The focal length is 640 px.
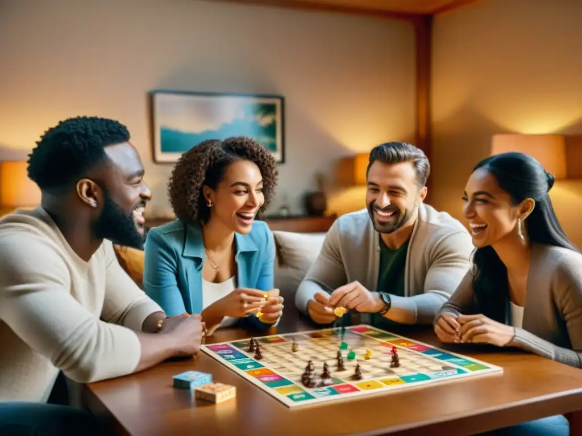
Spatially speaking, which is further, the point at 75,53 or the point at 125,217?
the point at 75,53

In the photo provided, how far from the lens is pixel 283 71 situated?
16.4 feet

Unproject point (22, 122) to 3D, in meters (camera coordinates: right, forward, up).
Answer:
(-1.81, 4.28, 0.64)

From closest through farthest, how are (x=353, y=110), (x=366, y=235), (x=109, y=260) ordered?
(x=109, y=260), (x=366, y=235), (x=353, y=110)

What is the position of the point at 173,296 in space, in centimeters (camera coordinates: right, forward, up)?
(-40, 214, -27)

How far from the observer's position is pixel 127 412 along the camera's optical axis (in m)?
1.29

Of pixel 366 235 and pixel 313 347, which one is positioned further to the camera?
pixel 366 235

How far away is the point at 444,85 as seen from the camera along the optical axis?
5316 mm

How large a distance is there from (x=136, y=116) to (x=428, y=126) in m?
2.50

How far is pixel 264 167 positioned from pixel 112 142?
31.6 inches

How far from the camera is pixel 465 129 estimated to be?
511cm

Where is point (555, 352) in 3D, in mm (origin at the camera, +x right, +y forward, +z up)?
(723, 1739, -367)

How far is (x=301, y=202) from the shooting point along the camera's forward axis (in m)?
5.04

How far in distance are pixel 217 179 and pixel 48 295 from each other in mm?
937

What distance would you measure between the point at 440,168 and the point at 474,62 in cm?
94

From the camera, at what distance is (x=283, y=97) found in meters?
4.96

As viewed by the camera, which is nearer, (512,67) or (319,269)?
(319,269)

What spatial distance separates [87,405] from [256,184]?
1.01 metres

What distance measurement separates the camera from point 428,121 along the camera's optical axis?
217 inches

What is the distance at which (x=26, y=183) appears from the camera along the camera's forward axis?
4.00 meters

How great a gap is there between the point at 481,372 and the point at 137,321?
935 millimetres

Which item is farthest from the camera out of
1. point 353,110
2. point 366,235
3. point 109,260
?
point 353,110

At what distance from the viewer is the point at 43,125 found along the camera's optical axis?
4340 millimetres
